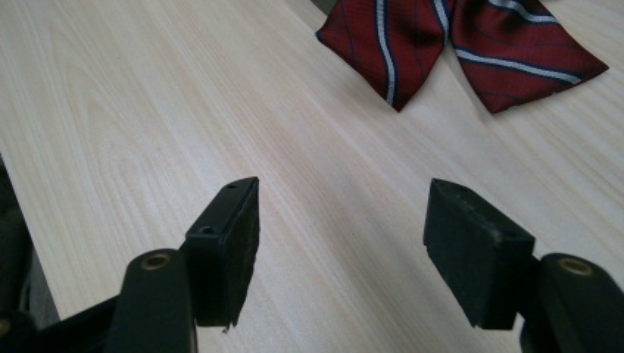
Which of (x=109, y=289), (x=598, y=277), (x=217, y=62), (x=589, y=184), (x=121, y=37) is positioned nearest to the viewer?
(x=598, y=277)

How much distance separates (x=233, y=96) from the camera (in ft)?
0.653

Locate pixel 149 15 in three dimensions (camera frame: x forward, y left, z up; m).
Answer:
(0.229, 0.117, 0.116)

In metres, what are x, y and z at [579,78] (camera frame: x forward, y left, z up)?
(0.160, -0.135, 0.049)

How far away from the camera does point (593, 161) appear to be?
15.6 cm

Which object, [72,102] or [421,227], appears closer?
[421,227]

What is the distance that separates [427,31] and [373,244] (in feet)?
0.381

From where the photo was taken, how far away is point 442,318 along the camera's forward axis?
0.487 feet

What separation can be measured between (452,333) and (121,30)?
283mm

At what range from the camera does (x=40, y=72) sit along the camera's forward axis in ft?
0.762

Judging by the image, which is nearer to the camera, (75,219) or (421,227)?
(421,227)

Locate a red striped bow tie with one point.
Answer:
(458, 44)

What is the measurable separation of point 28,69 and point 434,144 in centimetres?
28.9

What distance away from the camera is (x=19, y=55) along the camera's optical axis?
24.0cm

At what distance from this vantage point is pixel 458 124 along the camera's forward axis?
0.172m

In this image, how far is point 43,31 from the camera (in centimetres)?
24.3

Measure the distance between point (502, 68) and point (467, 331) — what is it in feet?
0.434

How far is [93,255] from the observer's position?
0.185m
